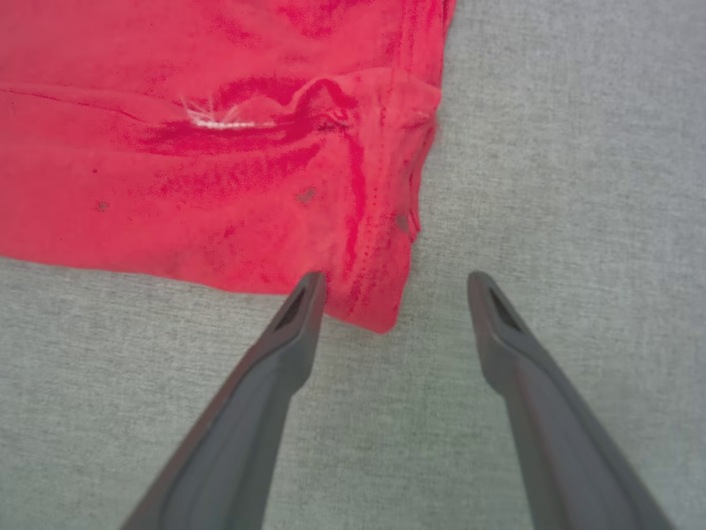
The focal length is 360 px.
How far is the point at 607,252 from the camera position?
0.132 meters

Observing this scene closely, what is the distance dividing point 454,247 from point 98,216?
13.1cm

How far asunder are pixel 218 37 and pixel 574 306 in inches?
6.88

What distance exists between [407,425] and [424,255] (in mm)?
63

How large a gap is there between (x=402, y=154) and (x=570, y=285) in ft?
0.267

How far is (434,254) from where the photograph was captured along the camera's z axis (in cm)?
13.5

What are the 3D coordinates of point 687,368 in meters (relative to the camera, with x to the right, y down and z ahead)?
(0.132, 0.041, 0.127)

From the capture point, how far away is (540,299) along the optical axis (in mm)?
132

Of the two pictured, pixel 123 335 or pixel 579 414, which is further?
pixel 123 335

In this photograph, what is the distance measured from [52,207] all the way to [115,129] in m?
0.037

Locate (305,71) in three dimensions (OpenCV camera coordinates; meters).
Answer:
(-0.018, -0.074, 0.139)

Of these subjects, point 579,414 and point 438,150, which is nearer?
point 579,414

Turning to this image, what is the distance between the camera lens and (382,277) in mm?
123

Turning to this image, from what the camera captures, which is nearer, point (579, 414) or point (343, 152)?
point (579, 414)

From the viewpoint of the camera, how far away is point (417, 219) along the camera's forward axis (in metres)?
0.135

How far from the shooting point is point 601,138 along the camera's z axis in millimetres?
136

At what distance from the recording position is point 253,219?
0.436 feet

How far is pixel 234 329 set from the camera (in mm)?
137

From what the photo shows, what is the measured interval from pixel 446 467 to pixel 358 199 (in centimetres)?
10.3

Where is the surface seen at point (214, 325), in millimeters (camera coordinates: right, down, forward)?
(-50, 22, 138)

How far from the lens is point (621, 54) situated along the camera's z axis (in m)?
0.141
